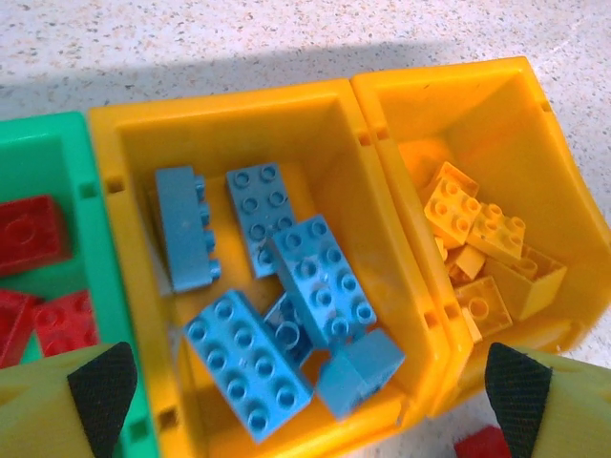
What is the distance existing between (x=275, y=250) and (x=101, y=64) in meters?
0.171

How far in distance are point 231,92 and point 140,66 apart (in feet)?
0.198

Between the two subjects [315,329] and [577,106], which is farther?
[577,106]

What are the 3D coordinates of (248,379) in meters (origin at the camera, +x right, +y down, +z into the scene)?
(-0.026, 0.069, 0.169)

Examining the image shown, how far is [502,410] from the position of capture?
0.284 ft

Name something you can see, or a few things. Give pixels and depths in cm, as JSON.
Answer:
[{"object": "green bin", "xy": [57, 134], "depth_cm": 14.3}]

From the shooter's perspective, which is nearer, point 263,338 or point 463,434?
point 263,338

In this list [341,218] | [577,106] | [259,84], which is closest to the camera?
[341,218]

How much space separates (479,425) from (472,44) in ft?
0.995

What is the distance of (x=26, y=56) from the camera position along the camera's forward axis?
0.743 ft

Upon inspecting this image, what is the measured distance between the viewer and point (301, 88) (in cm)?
17.8

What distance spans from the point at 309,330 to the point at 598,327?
0.238m

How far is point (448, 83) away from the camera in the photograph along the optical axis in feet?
0.682

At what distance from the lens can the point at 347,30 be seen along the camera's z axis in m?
0.293

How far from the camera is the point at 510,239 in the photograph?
0.218 metres

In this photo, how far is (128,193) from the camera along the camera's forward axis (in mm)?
144

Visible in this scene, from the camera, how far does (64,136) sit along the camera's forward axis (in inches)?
5.65

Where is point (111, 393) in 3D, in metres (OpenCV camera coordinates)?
(-0.044, 0.037, 0.083)
